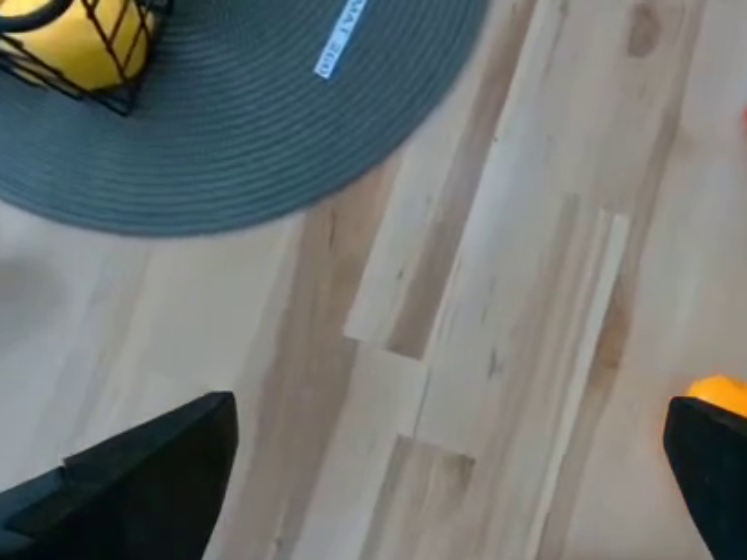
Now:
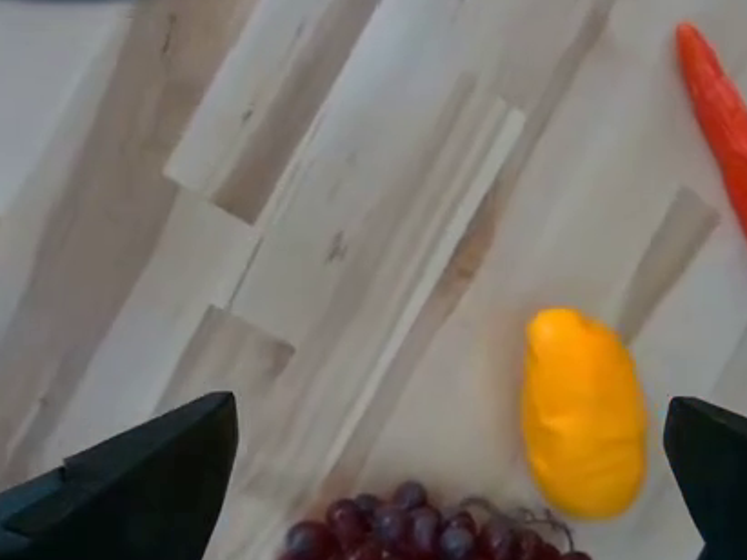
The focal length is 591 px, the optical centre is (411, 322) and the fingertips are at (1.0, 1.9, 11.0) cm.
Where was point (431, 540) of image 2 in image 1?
out of view
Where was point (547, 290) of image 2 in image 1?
[693, 362]
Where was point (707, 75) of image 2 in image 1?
out of view
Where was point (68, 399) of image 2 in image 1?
[296, 539]
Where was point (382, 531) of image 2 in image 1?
out of view
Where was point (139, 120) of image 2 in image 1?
[319, 297]
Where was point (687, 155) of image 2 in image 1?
out of view
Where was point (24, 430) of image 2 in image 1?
out of view
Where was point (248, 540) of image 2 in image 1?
out of view
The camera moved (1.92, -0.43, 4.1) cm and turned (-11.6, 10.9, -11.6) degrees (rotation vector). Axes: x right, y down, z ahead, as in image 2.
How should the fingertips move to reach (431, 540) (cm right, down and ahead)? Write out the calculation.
Same point in image 1: out of view, so can't triangulate
Depth by eye ≈ 26.2 cm
Right of the camera = (x - centre x) × depth / focal length = (431 - 411) × 26.2 / 591 = 0.9 cm
Down from the camera = (y - centre y) × depth / focal length = (540 - 322) × 26.2 / 591 = 9.7 cm
From the fingertips = (right, down, depth) - fingertips = (0.9, 9.7, 26.2) - (1.0, 1.9, 11.0) = (-0.1, 7.8, 15.2) cm
Would the fingertips close on that exact spot? no
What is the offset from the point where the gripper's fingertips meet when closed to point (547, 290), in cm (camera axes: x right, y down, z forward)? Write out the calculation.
Same point in image 1: (693, 362)
Lens distortion: small
With the camera's turn undone = (693, 362) rotated by (11.6, -10.9, 11.6) degrees = (564, 285)
Disparity in x = 564 - 547 = 17 px
Pixels from centre = 564 - 411 = 153 px
Depth = (focal length × move right - pixels from centre × move ahead) / disparity = (591 × 1.92 - 153 × 4.1) / 17 = (1134.72 - 627.3) / 17 = 507.42 / 17 = 29.8 cm
Right of the camera = (x - centre x) × depth / focal length = (547 - 411) × 29.8 / 591 = 6.9 cm
Down from the camera = (y - centre y) × depth / focal length = (290 - 322) × 29.8 / 591 = -1.6 cm
From the fingertips = (right, down, depth) - fingertips = (6.9, -1.6, 29.8) - (1.0, 1.9, 11.0) = (5.9, -3.5, 18.8) cm
Would the fingertips close on that exact spot? no
